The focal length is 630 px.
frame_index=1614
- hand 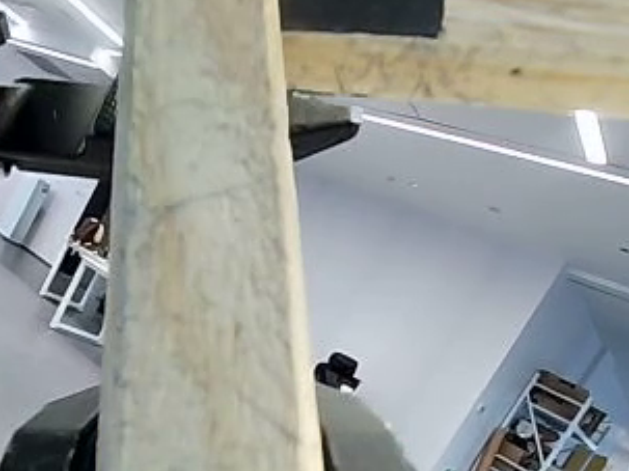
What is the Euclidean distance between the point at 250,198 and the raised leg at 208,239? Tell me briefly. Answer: Looks like 8 mm.
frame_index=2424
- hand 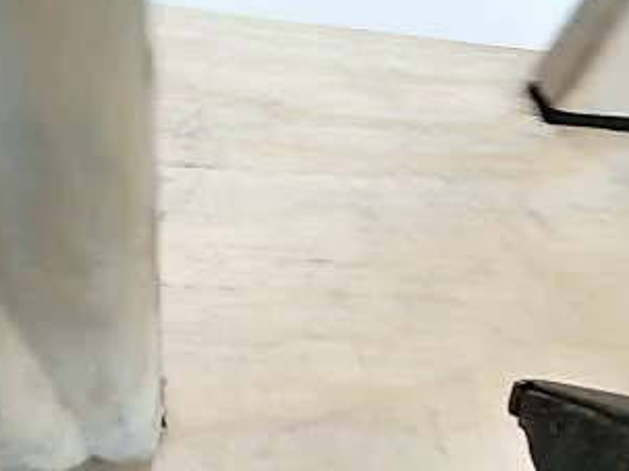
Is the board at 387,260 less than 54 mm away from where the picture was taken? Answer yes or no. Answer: No
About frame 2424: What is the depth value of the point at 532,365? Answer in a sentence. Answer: The camera is 121 mm from the point at 532,365.
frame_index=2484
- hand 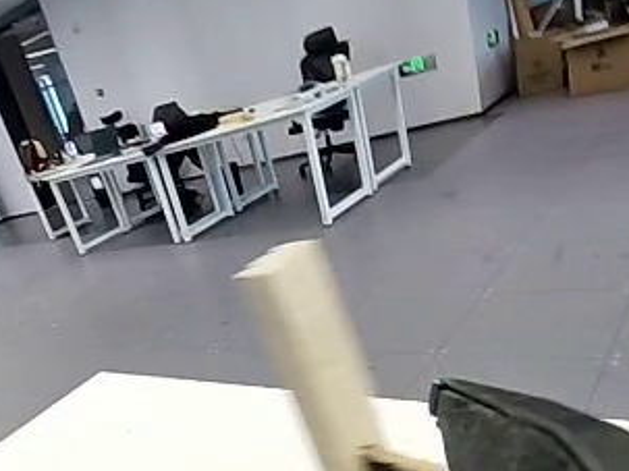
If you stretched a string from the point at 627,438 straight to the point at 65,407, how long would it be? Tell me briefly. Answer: About 709 mm apart.
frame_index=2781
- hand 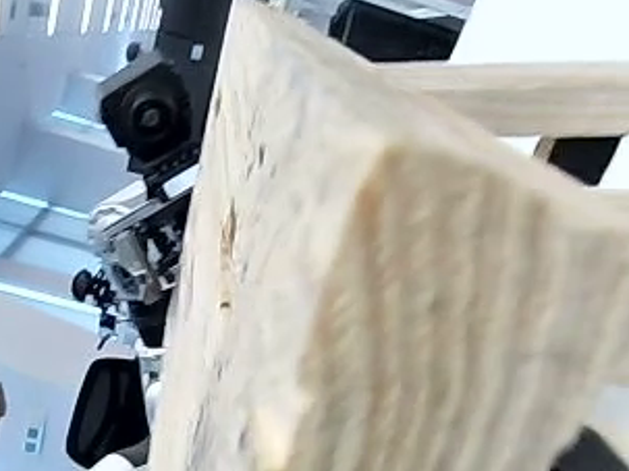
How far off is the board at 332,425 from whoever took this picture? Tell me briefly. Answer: Roughly 57 mm from the viewpoint.
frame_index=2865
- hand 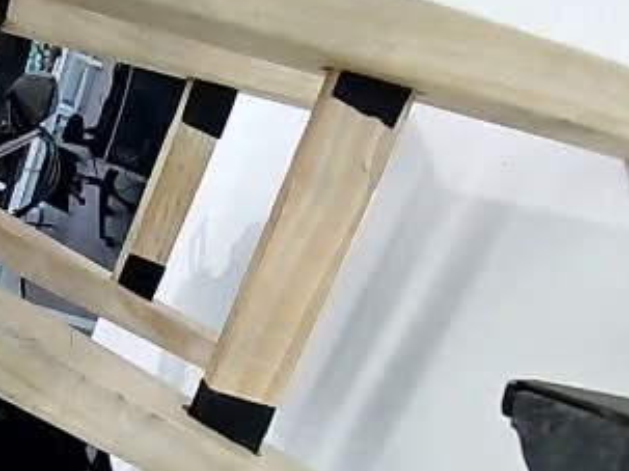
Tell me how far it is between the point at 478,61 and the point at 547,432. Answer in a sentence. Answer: I get 111 mm.
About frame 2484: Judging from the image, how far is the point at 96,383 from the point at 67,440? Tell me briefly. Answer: roughly 117 mm
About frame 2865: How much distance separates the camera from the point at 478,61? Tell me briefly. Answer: Somewhere near 179 mm.
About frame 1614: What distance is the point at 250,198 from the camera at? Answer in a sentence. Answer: I'd estimate 76 mm.
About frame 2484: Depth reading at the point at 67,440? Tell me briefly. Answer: Estimated at 608 mm.
